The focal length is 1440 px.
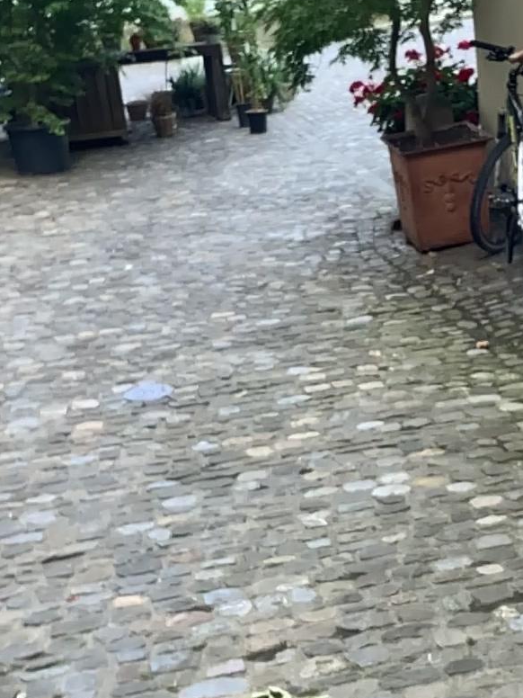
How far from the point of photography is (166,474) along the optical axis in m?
4.62

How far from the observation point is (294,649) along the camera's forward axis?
3.33 meters

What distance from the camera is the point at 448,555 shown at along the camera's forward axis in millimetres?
3746

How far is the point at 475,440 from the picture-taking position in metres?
4.56

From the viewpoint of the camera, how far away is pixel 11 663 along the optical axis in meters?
3.44

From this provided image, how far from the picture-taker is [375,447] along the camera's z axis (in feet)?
15.2
